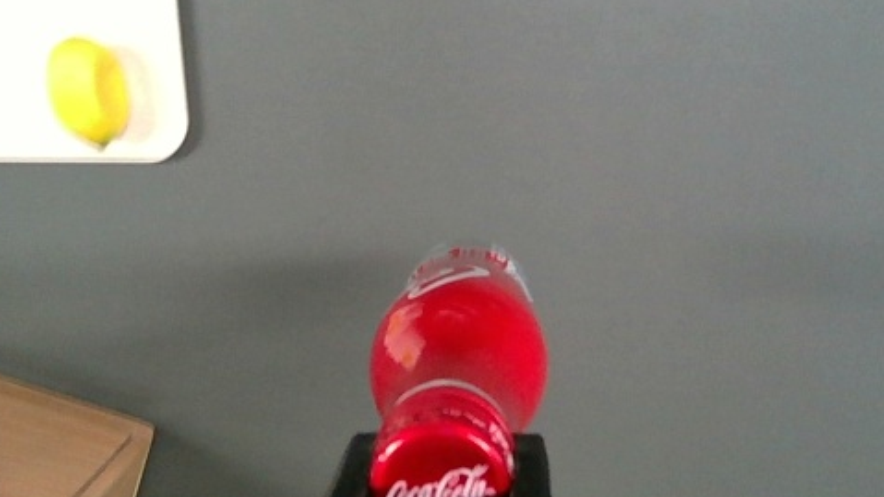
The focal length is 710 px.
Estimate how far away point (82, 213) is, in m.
0.597
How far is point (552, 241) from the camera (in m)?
0.618
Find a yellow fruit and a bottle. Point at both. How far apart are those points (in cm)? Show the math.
Yellow fruit: at (87, 80), depth ≈ 52.4 cm
Bottle: at (460, 357), depth ≈ 18.1 cm
Difference in the image plane ≈ 32.1 cm
Depth difference = 52.4 − 18.1 = 34.3 cm
Straight-line distance = √(difference in the image plane² + depth difference²) = √(32.1² + 34.3²) = 47.0 cm
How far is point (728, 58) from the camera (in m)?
0.581
